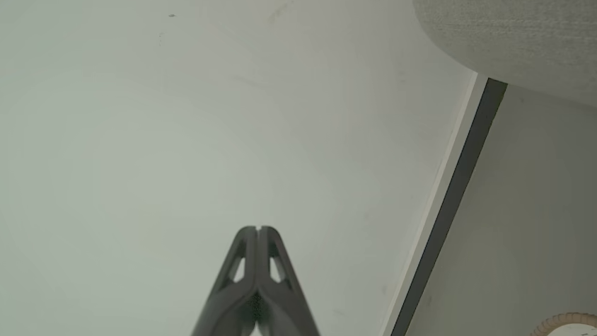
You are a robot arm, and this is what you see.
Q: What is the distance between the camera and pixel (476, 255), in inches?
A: 27.9 inches.
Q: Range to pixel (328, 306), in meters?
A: 0.830 meters.
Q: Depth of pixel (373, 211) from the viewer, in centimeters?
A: 74.6 centimeters.
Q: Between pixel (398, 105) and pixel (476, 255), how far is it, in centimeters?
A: 34.0 centimeters.
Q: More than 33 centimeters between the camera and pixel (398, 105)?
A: Yes.
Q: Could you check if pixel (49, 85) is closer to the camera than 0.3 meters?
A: No.
